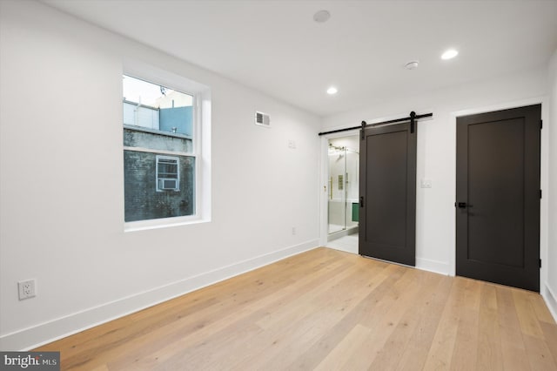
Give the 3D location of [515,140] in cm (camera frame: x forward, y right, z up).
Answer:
(285, 283, 53)

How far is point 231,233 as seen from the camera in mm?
3191

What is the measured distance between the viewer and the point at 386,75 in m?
2.99

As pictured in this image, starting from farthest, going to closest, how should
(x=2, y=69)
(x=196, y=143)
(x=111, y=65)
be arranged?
(x=196, y=143) → (x=111, y=65) → (x=2, y=69)

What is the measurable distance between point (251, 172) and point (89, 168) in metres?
1.85

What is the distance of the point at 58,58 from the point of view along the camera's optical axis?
1.92 metres

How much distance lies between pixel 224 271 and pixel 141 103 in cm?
219

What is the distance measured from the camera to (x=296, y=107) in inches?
166

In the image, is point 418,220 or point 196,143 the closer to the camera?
point 196,143

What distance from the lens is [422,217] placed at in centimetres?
351

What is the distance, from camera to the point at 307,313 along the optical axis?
2291 millimetres

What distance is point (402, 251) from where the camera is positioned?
365cm

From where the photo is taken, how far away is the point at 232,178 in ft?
10.5

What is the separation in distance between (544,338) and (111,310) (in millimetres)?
3655

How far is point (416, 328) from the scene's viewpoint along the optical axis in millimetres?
2045

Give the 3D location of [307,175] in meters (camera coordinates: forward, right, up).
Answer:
(4.50, 0.55, 0.19)

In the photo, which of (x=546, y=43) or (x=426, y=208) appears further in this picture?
(x=426, y=208)

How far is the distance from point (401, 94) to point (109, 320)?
4.50 metres

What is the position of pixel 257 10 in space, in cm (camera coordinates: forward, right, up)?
(190, -17, 139)

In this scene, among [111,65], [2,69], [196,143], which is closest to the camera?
[2,69]

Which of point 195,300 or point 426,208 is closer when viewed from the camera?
point 195,300

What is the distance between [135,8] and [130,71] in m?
0.74

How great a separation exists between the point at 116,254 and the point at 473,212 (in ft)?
13.6
